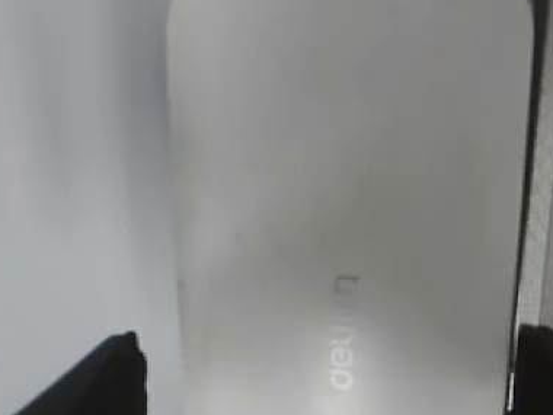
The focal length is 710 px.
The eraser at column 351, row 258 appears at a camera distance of 13cm.
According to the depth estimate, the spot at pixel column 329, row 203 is 12cm from the camera.
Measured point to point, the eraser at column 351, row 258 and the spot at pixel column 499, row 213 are 3cm apart.
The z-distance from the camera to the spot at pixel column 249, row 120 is 12cm.
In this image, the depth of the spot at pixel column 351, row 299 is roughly 13cm.
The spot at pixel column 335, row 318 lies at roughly 13cm from the camera.
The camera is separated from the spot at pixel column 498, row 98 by 12cm.
